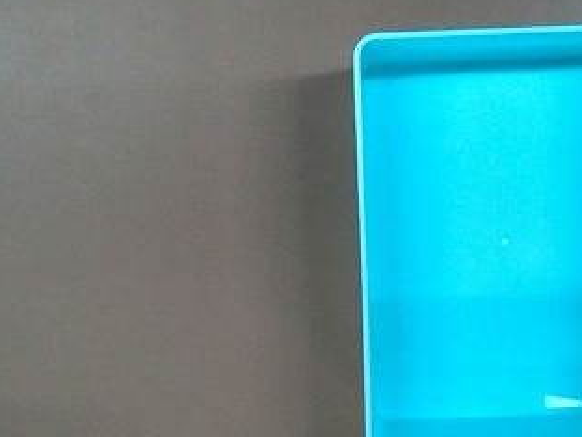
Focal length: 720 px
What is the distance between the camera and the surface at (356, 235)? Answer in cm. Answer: 58.3
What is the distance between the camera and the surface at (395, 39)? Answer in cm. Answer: 47.4
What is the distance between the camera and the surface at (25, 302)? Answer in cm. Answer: 60.7
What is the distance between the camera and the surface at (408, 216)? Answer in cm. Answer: 57.9
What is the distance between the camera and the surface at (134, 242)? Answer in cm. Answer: 59.6
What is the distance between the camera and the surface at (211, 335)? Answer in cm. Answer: 59.9
